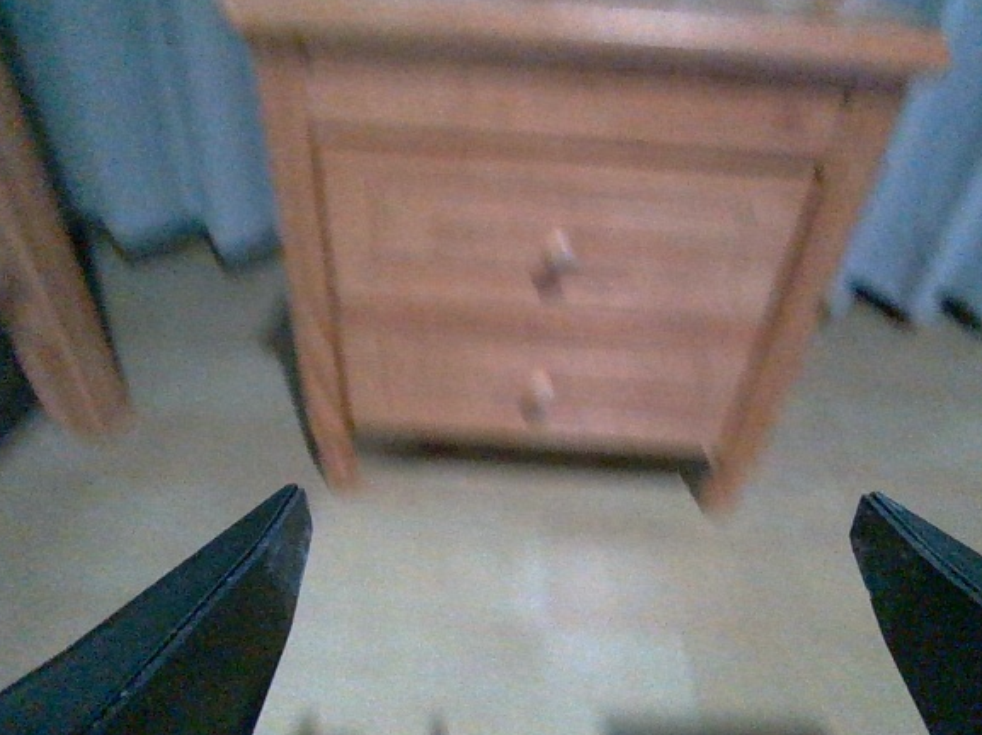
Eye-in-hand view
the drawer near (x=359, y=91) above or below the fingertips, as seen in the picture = above
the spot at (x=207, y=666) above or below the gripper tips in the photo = below
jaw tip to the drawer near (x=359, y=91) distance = 43.4 cm
